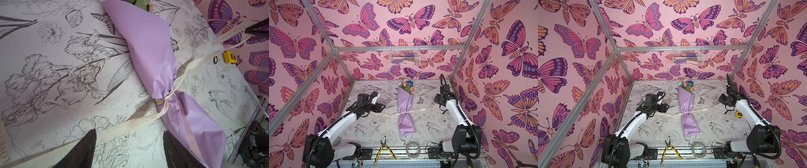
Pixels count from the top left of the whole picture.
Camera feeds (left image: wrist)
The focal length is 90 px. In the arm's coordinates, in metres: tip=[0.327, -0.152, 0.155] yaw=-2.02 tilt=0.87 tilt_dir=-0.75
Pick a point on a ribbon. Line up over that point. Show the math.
Ribbon: pixel (123, 126)
Going straight down, the gripper lands at: (108, 126)
Gap right in the picture: about 0.036 m
Gap up in the picture: about 0.001 m
Picture right, in the arm's axes = (cos(yaw), sin(yaw)) = (cos(-2.02), sin(-2.02)) = (-0.434, -0.901)
Picture up, in the arm's axes = (-sin(yaw), cos(yaw)) = (0.901, -0.434)
Move = gap right * picture right + gap up * picture up = 0.036 * (-0.434, -0.901) + 0.001 * (0.901, -0.434) = (-0.015, -0.033) m
Goal = tip + move = (0.327, -0.152) + (-0.015, -0.033) = (0.312, -0.185) m
Distance to move = sqrt((-0.015)^2 + (-0.033)^2) = 0.036 m
Lined up before moving (within 0.02 m)? 0.036 >= 0.02, so no
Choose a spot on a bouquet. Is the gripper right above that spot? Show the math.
Bouquet: pixel (145, 43)
Going straight down, the gripper lands at: (108, 126)
Gap right in the picture: about 0.069 m
Gap up in the picture: about 0.182 m
Picture right, in the arm's axes = (cos(yaw), sin(yaw)) = (cos(-2.02), sin(-2.02)) = (-0.434, -0.901)
Picture up, in the arm's axes = (-sin(yaw), cos(yaw)) = (0.901, -0.434)
Move = gap right * picture right + gap up * picture up = 0.069 * (-0.434, -0.901) + 0.182 * (0.901, -0.434) = (0.134, -0.141) m
Goal = tip + move = (0.327, -0.152) + (0.134, -0.141) = (0.461, -0.293) m
Distance to move = sqrt(0.134^2 + (-0.141)^2) = 0.195 m
Lined up (within 0.02 m)? 0.195 >= 0.02, so no
